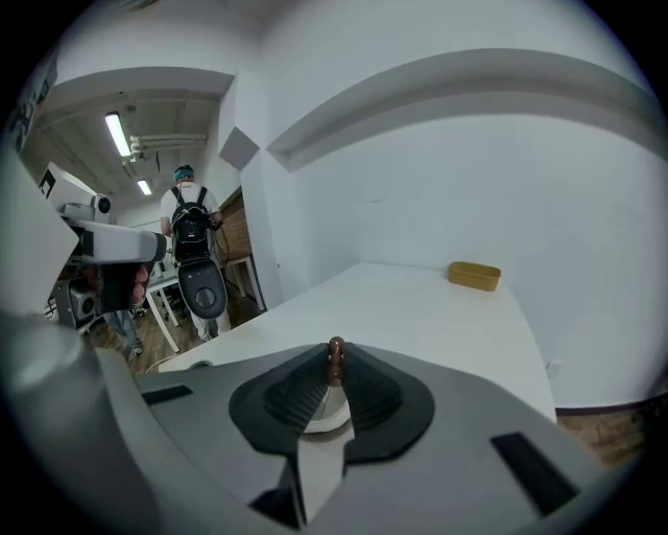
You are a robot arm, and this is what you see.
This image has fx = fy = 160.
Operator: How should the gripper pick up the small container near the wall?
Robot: Approach it from above with the jaws open, then close them gently on one of its side walls and lift it straight up.
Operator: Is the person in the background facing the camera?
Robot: No, the person has their back to the camera.
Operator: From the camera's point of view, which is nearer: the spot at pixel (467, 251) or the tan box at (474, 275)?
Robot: Should be the tan box at (474, 275).
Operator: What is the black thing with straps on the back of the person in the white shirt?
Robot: It is a backpack.
